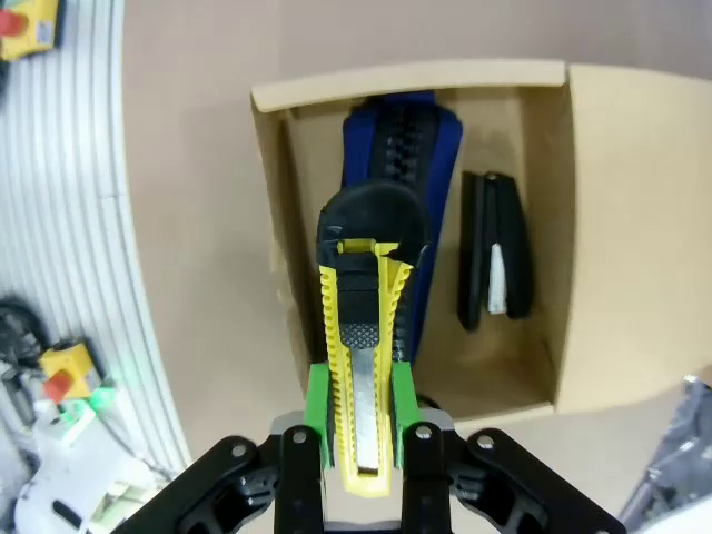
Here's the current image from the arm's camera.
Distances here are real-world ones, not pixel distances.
> how far away is the spot at column 639, row 218 from the spot at column 30, row 141
A rough figure will do.
Approx. 69 centimeters.
> How much further away from here is the spot at column 557, row 421 than the spot at column 288, row 322? A rough figure will do.
Approx. 12 centimeters.
> I'd like to know which is nearer the camera: the spot at column 207, row 81 or the spot at column 30, row 141.
The spot at column 207, row 81.
> From where this photo was taken, how far away is the spot at column 639, row 218? A rough figure will do.
Approx. 21 centimeters.
> Please report the distance between the lens and the spot at column 205, row 402. A rough figure will do.
Approx. 38 centimeters.
> Tell me the distance between the camera and the spot at column 140, row 328. A rough figure will do.
Approx. 51 centimeters.
> Estimate the distance that separates the spot at column 557, row 421 and the spot at column 205, row 402. A rough figure will do.
Approx. 37 centimeters.
